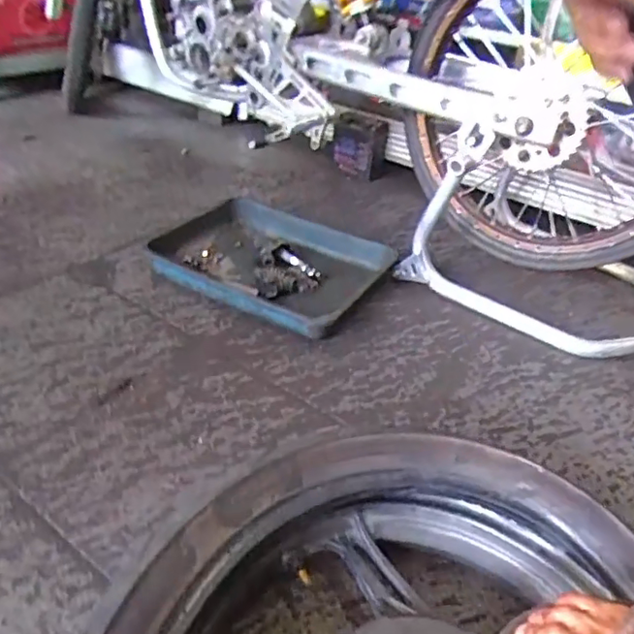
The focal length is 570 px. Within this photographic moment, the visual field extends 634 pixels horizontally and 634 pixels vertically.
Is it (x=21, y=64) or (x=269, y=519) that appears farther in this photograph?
(x=21, y=64)

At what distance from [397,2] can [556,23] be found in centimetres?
30.4

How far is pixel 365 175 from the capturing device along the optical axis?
1303 millimetres

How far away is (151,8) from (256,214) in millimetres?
528

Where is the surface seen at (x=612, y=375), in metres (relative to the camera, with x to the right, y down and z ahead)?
(0.420, 0.084, 0.814)

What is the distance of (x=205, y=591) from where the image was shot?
40.4 centimetres

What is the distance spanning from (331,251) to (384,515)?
554 mm

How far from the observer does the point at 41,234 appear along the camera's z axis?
978mm

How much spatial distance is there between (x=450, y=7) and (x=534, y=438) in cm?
64.3

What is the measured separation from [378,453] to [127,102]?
1512 mm

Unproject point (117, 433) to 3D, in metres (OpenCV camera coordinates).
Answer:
(-0.227, 0.133, 0.650)

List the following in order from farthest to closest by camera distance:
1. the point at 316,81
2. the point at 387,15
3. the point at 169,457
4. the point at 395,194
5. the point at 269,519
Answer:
1. the point at 395,194
2. the point at 387,15
3. the point at 316,81
4. the point at 169,457
5. the point at 269,519

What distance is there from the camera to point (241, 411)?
695 millimetres

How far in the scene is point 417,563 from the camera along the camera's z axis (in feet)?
1.799

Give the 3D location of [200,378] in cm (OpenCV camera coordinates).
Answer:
(-15.1, 8.0, 74.0)

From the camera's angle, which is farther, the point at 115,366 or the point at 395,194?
the point at 395,194

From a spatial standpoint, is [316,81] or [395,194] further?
[395,194]

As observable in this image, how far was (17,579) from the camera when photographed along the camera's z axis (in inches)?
19.71

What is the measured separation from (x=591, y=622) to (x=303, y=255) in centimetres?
70.2

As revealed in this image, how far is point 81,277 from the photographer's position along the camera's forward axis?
2.958 ft

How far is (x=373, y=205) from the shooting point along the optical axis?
48.48 inches

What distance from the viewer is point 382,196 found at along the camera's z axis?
1262mm

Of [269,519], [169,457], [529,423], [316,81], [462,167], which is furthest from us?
[316,81]
